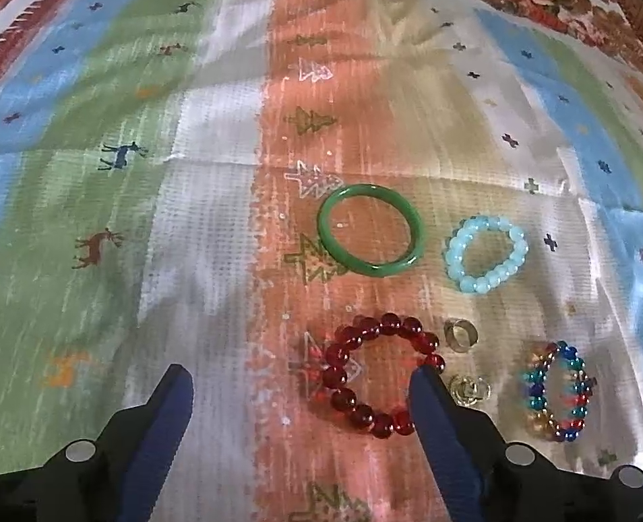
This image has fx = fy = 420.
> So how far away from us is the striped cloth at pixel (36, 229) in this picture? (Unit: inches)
9.1in
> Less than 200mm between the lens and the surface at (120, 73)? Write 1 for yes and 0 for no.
0
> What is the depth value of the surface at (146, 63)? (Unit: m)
0.340m
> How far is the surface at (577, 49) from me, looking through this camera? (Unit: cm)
58.2cm
